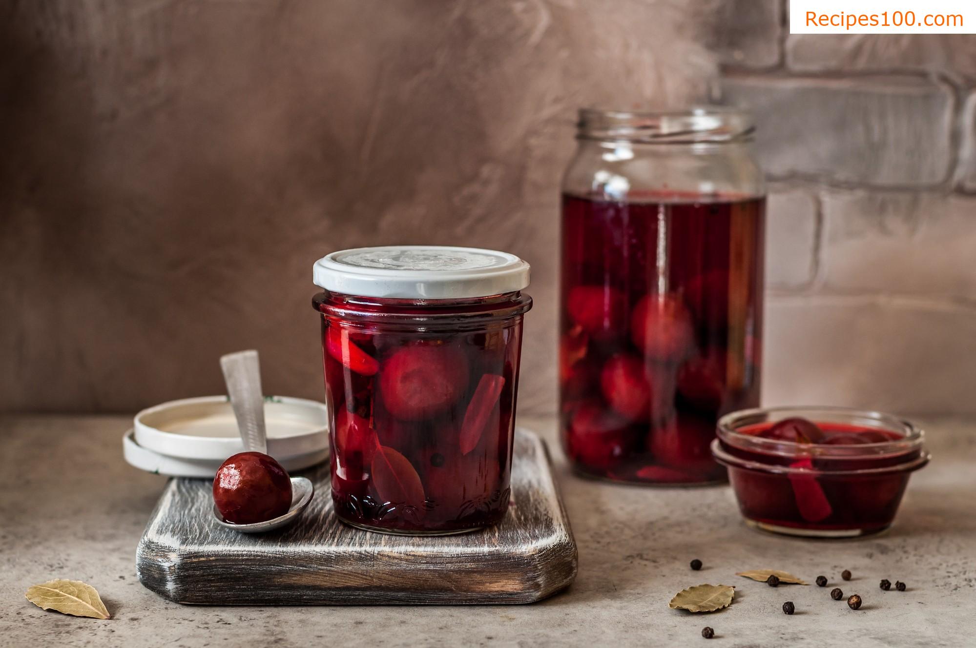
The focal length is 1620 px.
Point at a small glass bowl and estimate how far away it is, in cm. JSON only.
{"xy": [819, 471], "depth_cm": 66.1}
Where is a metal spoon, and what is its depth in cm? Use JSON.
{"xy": [257, 434], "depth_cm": 68.7}
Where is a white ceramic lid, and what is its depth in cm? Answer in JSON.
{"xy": [422, 272], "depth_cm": 59.9}
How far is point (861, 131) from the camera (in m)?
0.840
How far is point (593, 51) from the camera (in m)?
0.831
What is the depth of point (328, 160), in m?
0.836
